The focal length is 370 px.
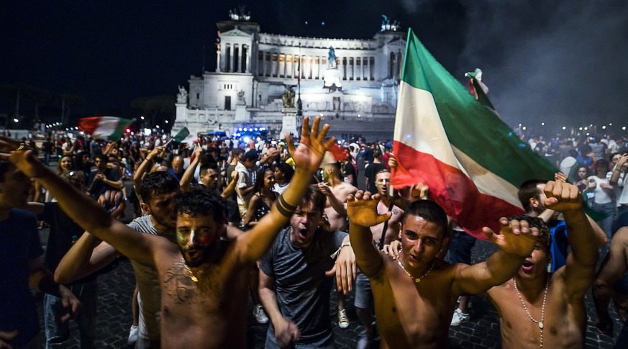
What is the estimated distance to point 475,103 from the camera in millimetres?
3629

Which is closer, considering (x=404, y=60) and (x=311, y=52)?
(x=404, y=60)

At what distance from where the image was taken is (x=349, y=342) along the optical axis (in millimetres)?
3799

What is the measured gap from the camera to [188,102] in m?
59.9

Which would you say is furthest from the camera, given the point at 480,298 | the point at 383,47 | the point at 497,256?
the point at 383,47

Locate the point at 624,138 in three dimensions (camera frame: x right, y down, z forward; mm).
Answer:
(15127, -1751, 18141)

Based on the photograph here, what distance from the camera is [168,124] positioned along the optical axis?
7394 cm

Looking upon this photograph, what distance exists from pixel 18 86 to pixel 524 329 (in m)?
70.7

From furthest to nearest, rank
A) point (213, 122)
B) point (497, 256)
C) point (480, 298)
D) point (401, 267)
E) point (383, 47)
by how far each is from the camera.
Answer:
point (383, 47) > point (213, 122) > point (480, 298) > point (401, 267) > point (497, 256)

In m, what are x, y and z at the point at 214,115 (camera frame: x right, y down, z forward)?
(-12.49, -7.42, 46.88)

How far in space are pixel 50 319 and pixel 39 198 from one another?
3709mm

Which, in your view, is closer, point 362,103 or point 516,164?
point 516,164

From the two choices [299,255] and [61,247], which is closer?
[299,255]

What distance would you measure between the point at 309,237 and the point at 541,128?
40.7m

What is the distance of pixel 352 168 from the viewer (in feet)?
27.9

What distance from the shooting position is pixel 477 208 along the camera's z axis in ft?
11.1

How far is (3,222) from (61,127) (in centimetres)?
6740

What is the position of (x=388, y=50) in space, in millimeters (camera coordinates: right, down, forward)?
(13940, -23054, 69438)

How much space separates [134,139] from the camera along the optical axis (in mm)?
24609

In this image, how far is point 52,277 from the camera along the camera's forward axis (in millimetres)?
2490

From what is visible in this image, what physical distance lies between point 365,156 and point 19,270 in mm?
11203

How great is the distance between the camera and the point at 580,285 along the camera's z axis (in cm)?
207

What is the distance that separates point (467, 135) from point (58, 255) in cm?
377
